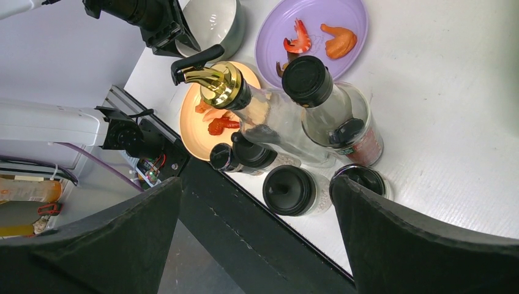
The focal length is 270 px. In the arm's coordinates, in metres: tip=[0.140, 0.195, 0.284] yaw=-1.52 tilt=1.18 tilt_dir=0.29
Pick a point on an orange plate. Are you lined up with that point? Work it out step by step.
Orange plate: at (199, 141)
Spot straight below the gripper: (354, 199)
Error right in the image ≈ -0.292 m
Error up in the image ≈ 0.123 m
Image right, in the arm's axes = (cos(yaw), sin(yaw)) = (cos(-1.52), sin(-1.52)) = (0.051, -0.999)
Image up, in the arm's axes = (-sin(yaw), cos(yaw)) = (0.999, 0.051)
Move = error right · image right + error up · image up = -0.292 · (0.051, -0.999) + 0.123 · (0.999, 0.051) = (0.108, 0.298) m
New position = tip + move = (0.140, 0.195) + (0.108, 0.298) = (0.248, 0.493) m
Length of the move = √(0.108² + 0.298²) = 0.317 m
Lined up (within 0.02 m)? 0.317 ≥ 0.02, so no
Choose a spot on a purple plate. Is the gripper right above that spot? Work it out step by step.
Purple plate: at (343, 13)
Spot straight below the gripper: (354, 199)
Error right in the image ≈ 0.009 m (as if seen from straight overhead; perspective puts the point's pixel left of the landing spot)
Error up in the image ≈ 0.302 m
Image right, in the arm's axes = (cos(yaw), sin(yaw)) = (cos(-1.52), sin(-1.52)) = (0.051, -0.999)
Image up, in the arm's axes = (-sin(yaw), cos(yaw)) = (0.999, 0.051)
Move = error right · image right + error up · image up = 0.009 · (0.051, -0.999) + 0.302 · (0.999, 0.051) = (0.302, 0.006) m
New position = tip + move = (0.140, 0.195) + (0.302, 0.006) = (0.442, 0.201) m
Length of the move = √(0.302² + 0.006²) = 0.302 m
Lined up (within 0.02 m)? 0.302 ≥ 0.02, so no
